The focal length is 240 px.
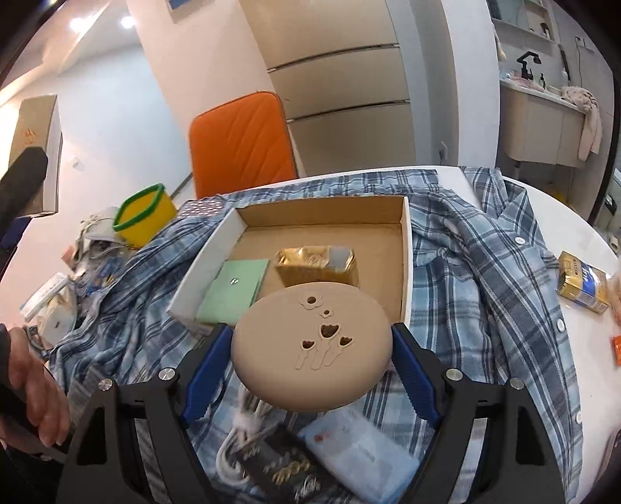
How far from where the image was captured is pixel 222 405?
0.185 metres

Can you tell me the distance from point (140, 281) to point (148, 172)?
2.830m

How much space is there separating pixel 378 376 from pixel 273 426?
0.108m

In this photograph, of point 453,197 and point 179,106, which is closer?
point 453,197

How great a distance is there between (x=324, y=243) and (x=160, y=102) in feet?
11.446

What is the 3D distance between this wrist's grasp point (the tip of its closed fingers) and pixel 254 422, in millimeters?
106

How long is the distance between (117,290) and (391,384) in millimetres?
392

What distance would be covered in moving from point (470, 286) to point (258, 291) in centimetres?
22.0

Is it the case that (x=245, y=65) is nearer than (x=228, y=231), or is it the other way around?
(x=228, y=231)

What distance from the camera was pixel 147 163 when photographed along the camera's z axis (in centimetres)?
222.5

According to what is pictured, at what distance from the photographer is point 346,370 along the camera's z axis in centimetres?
8.6

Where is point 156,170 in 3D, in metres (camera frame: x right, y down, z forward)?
(-1.932, -1.150, 2.383)

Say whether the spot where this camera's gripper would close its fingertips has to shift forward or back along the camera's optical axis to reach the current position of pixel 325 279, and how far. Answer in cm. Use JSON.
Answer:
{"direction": "forward", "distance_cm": 2.8}

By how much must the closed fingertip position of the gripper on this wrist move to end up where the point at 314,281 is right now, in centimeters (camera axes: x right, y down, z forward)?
(0.2, -2.3, 3.3)

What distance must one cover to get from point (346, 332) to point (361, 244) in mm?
180

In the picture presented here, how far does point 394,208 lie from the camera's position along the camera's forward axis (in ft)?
0.866

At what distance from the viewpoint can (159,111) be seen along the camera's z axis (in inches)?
86.90

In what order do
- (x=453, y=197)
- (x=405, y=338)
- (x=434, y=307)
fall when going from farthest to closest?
(x=453, y=197) → (x=434, y=307) → (x=405, y=338)

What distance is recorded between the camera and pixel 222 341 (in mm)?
101

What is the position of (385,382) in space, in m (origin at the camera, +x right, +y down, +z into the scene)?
(0.061, 0.097, 0.168)

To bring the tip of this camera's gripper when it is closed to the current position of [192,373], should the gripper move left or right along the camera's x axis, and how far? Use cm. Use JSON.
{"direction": "left", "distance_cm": 4.4}

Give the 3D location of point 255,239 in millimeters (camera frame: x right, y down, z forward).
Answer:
(-77, -32, 333)

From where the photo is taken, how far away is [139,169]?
2122 mm

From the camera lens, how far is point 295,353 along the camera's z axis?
0.097 metres

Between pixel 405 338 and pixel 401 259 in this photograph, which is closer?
pixel 405 338

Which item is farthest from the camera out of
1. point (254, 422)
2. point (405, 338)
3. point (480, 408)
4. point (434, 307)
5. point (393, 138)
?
point (393, 138)

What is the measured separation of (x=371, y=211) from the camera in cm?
27.7
